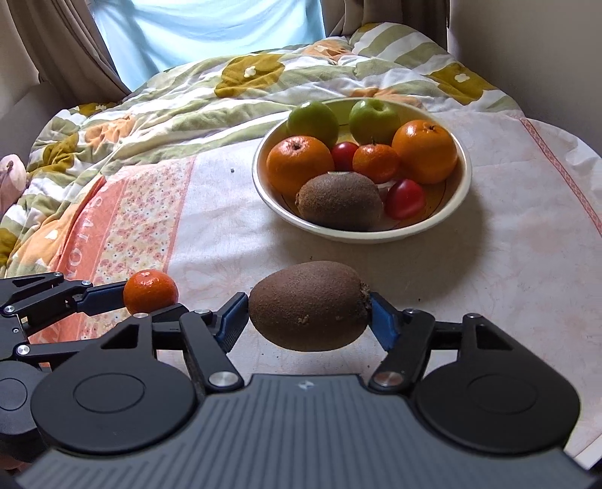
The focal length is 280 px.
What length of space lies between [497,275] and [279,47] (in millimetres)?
1336

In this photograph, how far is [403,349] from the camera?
0.229 ft

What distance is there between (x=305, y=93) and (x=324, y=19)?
68.3 cm

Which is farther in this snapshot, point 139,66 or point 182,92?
point 139,66

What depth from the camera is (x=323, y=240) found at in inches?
9.08

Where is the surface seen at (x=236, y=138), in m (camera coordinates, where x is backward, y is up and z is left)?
(-0.664, 0.232, 0.171)

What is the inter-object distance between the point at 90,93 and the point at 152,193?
1433 mm

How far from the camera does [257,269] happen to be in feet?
0.736

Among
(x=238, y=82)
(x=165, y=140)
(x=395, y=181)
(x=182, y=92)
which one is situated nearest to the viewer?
(x=395, y=181)

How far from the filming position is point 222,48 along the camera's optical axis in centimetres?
120.3

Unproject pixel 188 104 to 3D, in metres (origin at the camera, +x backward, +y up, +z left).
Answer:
(-0.825, 0.431, 0.392)

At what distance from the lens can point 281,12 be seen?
3.616ft

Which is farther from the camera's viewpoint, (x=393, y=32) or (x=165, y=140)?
(x=393, y=32)

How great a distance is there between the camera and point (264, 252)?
23.3cm

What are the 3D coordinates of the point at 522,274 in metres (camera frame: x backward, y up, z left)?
(-0.178, -0.036, -0.180)

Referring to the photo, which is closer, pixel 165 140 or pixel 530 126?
pixel 530 126

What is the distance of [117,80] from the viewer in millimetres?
1111

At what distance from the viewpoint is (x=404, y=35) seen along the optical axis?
2.700ft

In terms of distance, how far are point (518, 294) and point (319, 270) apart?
6.68 inches

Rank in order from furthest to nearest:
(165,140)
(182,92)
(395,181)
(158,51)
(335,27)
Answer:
(158,51) → (335,27) → (182,92) → (165,140) → (395,181)

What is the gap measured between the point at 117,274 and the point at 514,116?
54.9 centimetres

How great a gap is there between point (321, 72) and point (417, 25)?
77.9cm

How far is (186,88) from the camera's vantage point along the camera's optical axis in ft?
3.017
